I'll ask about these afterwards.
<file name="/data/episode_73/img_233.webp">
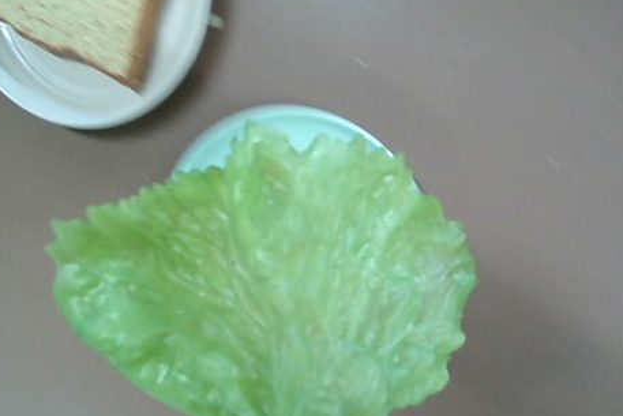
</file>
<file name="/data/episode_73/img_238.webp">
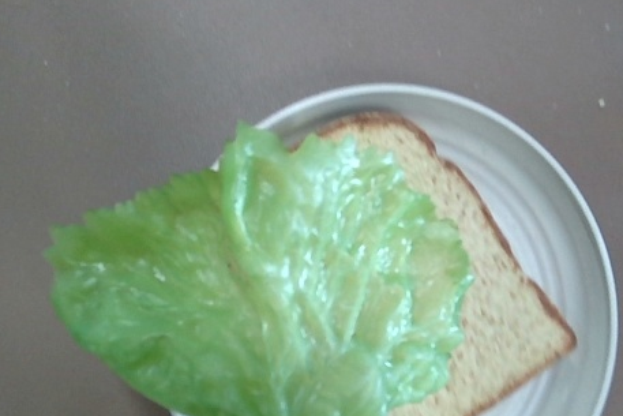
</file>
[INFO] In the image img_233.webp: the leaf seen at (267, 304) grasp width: 83 millimetres
